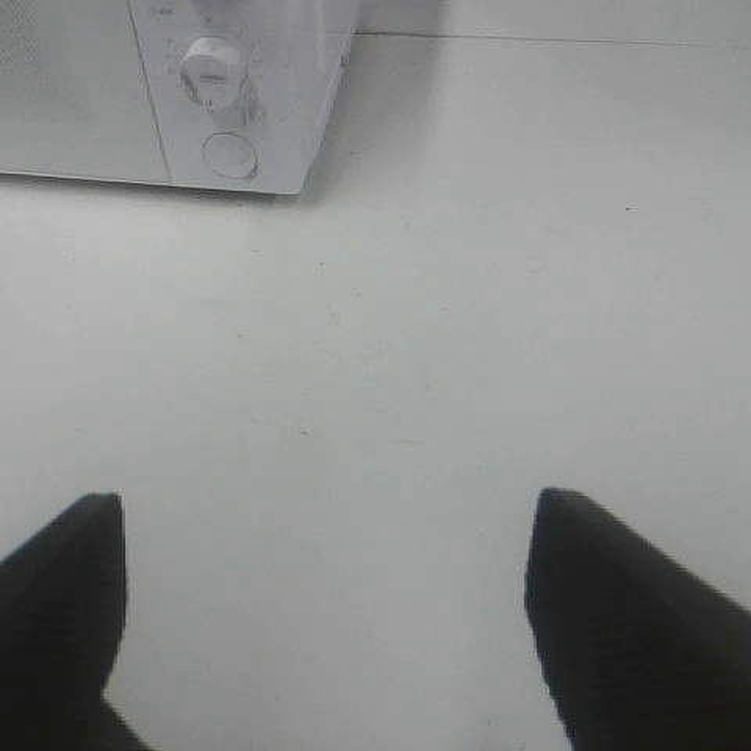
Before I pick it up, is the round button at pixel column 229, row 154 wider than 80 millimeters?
no
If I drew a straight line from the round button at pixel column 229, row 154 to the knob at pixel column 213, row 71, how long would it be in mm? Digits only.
70
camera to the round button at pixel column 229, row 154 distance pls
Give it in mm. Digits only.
514
